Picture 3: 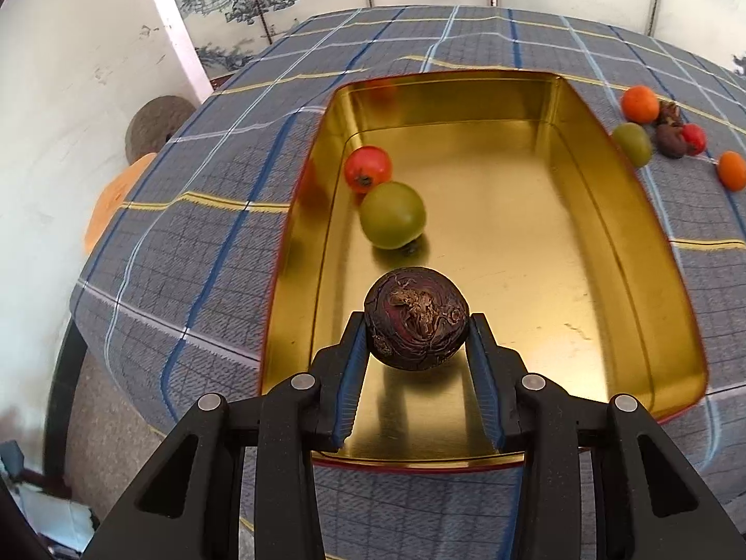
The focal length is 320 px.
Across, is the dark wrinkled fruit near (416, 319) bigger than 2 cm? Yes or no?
yes
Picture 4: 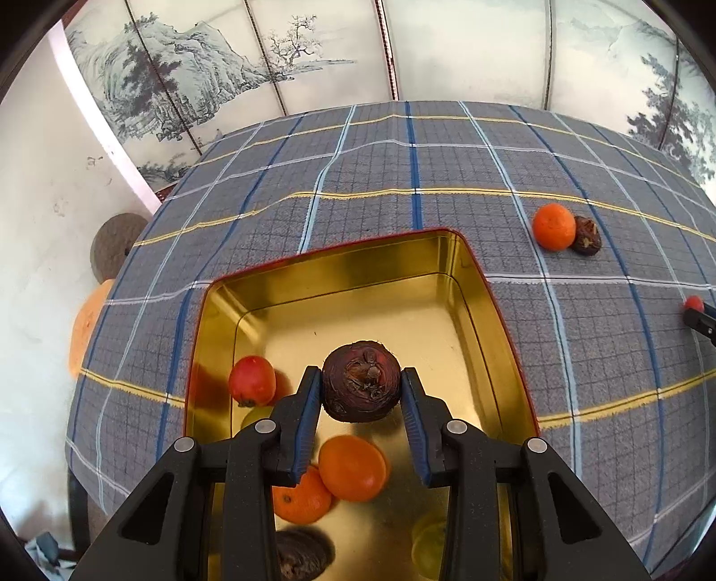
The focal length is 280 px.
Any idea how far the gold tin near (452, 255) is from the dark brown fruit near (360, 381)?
10.8 cm
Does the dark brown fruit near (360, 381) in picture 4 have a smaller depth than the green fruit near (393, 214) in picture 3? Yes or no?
yes
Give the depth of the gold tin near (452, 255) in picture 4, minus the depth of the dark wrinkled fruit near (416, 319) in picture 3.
6.3 cm
